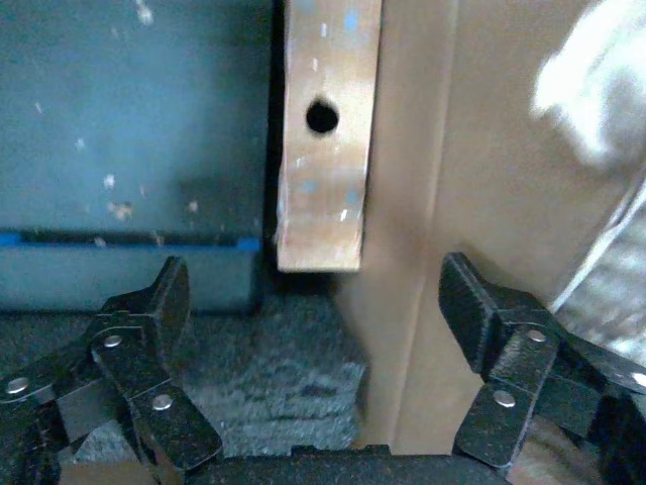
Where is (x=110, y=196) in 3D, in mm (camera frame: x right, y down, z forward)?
(-131, -28, 261)

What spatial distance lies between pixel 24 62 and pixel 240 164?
13.4cm

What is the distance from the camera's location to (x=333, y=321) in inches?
10.49

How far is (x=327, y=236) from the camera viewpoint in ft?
0.805

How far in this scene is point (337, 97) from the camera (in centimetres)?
22.6

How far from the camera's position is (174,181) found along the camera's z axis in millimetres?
266

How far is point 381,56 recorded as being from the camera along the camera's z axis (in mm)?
225

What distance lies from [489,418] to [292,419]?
15.0 centimetres

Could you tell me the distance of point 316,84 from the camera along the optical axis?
0.222 metres

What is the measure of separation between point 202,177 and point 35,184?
99mm

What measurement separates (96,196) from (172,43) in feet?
0.332

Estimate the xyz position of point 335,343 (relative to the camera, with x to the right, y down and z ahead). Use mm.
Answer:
(7, 56, 246)

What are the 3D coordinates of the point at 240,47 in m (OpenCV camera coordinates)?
(-0.049, -0.114, 0.256)

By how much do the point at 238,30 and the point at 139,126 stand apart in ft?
0.265

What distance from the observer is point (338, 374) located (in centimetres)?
22.3

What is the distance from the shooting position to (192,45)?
25.0 centimetres

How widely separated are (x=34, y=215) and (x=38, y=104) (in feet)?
0.216

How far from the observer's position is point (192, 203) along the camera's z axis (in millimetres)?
271
